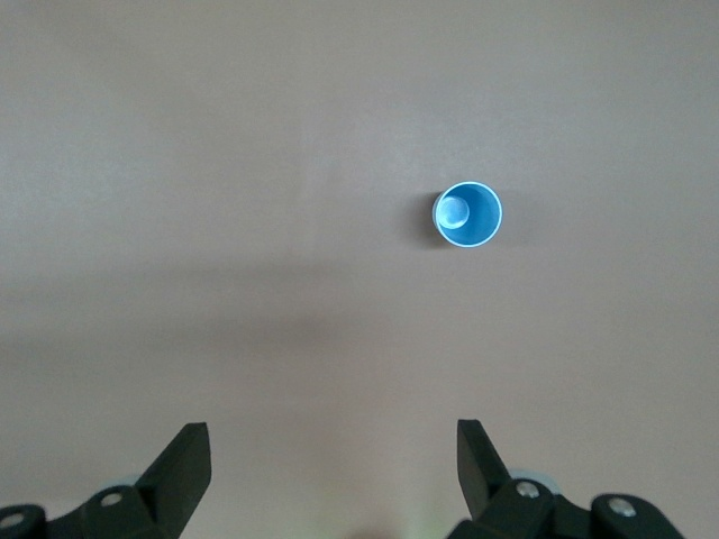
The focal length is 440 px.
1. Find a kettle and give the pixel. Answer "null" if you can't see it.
null
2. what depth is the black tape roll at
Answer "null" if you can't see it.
null
